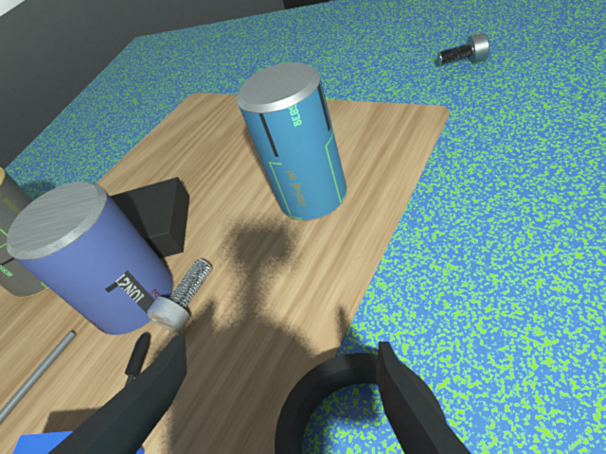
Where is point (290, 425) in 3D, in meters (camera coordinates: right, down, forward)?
(-0.007, 0.114, 0.244)

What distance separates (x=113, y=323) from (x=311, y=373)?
17.1 cm

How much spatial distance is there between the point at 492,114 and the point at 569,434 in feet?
0.98

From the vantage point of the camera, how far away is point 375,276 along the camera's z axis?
329 mm

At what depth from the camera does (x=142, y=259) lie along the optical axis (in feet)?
1.08

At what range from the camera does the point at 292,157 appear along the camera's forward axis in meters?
0.33

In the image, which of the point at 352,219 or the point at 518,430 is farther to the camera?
the point at 352,219

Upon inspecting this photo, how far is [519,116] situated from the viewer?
16.19 inches

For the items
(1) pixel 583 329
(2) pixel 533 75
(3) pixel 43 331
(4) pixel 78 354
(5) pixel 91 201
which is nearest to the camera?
(1) pixel 583 329

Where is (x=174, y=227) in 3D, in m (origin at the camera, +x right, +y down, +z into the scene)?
(-0.119, 0.000, 0.394)

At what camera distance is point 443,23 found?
1.897 ft

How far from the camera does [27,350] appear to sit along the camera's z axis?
0.37m

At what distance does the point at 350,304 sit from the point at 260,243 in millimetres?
107

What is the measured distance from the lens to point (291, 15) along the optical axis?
2.419 ft

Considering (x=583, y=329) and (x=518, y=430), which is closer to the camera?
(x=518, y=430)

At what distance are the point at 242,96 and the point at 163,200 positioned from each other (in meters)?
0.15

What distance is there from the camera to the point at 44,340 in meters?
0.37
